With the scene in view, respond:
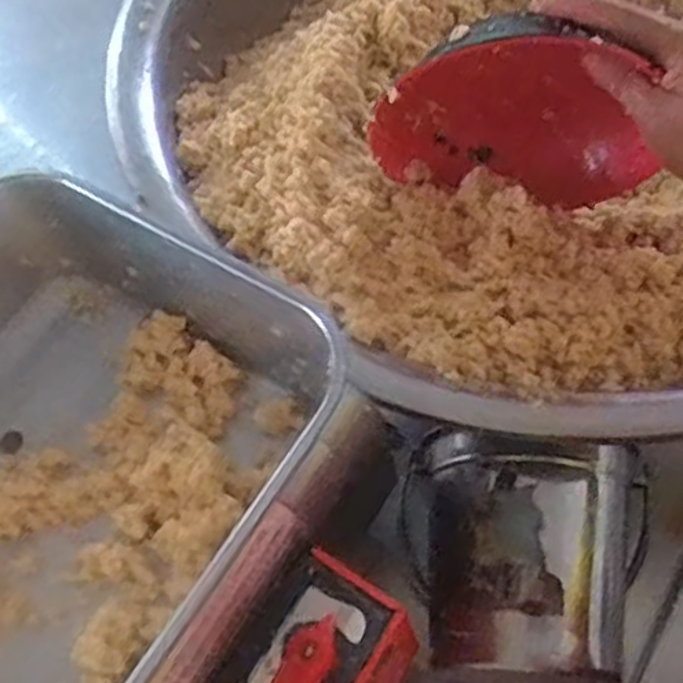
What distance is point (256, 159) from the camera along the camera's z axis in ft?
1.760

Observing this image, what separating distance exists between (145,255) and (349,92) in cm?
21.5

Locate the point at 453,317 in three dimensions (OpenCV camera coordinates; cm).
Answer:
(6.4, -1.4, 46.9)

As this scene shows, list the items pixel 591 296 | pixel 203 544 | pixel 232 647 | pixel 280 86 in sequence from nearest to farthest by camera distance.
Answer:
pixel 203 544 < pixel 232 647 < pixel 591 296 < pixel 280 86

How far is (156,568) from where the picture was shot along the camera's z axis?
1.181ft

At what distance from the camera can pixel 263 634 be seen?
39.7 cm

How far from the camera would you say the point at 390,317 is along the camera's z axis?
47.2cm

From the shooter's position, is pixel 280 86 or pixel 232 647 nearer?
pixel 232 647

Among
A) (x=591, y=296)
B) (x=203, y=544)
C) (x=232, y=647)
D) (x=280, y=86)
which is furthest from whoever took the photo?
(x=280, y=86)

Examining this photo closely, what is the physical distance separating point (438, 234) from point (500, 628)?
0.224m

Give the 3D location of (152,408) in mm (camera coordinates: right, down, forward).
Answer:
(-85, 30, 396)

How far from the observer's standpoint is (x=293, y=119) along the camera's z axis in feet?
1.750

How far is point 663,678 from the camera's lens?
0.671 m

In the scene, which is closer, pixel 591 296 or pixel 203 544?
pixel 203 544

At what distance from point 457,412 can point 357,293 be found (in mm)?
91

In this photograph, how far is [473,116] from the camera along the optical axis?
52.6 cm

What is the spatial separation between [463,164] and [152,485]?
29.1 centimetres

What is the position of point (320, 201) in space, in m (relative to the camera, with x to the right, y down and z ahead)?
(-0.012, -0.083, 0.496)

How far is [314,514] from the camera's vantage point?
411 mm

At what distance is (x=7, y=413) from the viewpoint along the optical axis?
412 mm

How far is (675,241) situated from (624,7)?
139 millimetres

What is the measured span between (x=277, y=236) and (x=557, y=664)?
0.281 m
